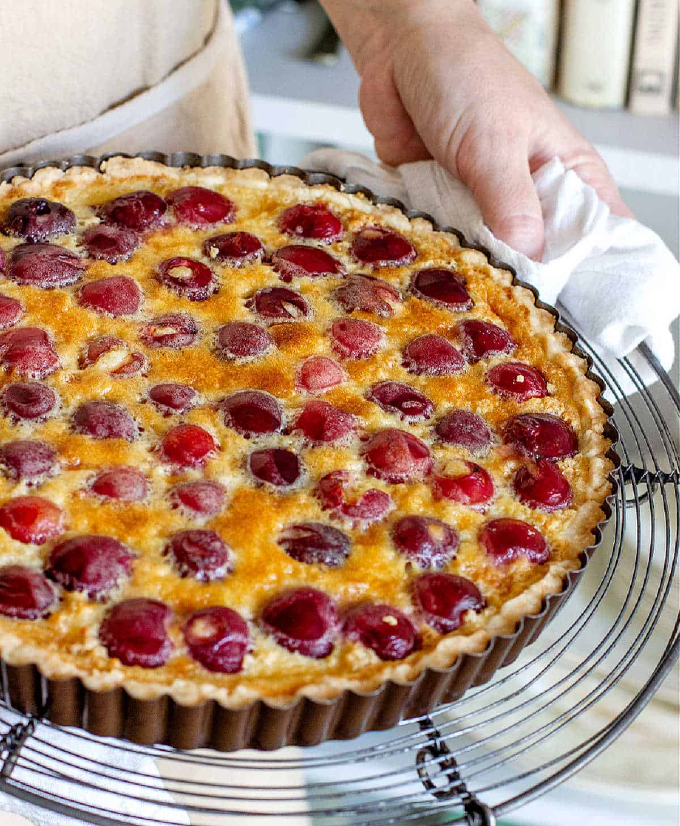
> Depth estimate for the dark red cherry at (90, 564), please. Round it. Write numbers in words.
Seventeen inches
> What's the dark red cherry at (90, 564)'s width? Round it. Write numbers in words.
One inch
